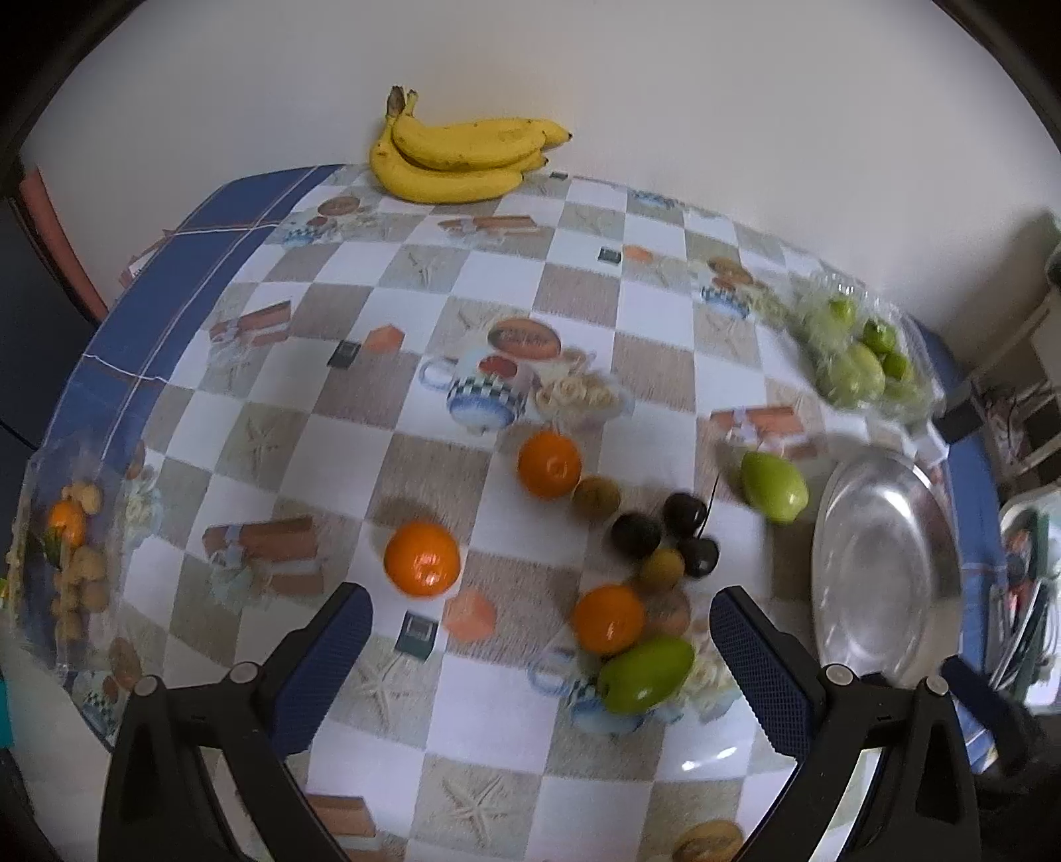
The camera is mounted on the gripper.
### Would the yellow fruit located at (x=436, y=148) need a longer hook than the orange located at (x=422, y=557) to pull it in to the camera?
yes

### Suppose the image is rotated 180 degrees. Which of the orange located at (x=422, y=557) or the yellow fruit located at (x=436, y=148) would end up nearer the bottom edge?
the yellow fruit

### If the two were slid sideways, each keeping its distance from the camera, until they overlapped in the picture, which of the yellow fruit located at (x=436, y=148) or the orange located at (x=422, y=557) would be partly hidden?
the yellow fruit

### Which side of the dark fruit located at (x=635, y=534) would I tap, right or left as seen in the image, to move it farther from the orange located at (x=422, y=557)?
left

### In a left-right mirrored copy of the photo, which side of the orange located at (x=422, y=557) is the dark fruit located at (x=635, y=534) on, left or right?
left

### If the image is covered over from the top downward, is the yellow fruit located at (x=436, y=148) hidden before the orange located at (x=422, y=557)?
yes

